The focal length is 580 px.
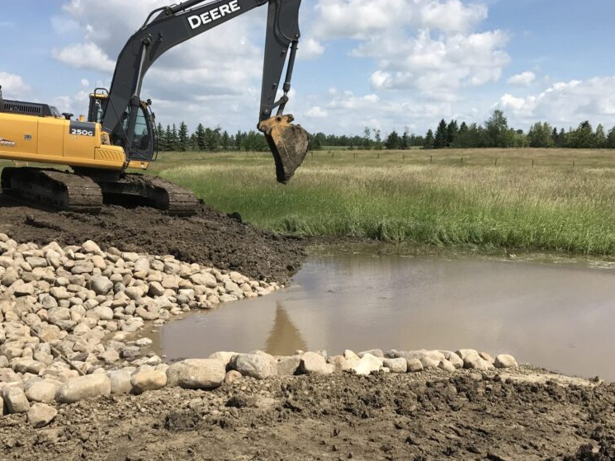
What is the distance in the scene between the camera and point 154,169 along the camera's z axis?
130ft

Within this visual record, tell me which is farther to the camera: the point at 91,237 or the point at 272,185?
the point at 272,185

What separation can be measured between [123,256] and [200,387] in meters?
5.07

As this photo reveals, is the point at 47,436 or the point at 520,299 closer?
the point at 47,436

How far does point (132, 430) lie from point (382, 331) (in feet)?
13.6

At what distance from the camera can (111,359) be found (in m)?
6.44

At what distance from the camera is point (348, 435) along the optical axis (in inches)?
154

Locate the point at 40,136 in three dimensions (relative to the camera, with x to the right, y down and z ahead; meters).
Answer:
(-4.94, -1.74, 10.96)

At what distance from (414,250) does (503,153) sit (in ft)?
185

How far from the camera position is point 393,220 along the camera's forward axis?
1475 centimetres

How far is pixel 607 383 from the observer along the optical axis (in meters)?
5.47

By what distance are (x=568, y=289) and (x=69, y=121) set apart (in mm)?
9497

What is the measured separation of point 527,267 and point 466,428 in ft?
27.0

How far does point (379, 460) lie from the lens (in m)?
3.55

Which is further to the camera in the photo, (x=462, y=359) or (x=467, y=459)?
(x=462, y=359)

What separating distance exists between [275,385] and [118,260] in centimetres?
513

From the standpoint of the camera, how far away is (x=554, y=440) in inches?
152

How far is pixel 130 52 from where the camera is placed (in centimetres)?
1203

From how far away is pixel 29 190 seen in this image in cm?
1238

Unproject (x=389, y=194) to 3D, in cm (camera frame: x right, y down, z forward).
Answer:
(247, -109, 1766)

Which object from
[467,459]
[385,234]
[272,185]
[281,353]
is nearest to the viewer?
[467,459]

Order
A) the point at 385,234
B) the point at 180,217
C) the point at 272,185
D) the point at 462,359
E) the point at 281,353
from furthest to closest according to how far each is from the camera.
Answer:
the point at 272,185
the point at 385,234
the point at 180,217
the point at 281,353
the point at 462,359

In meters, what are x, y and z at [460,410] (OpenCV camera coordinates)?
(1.14, 1.34, 4.32)
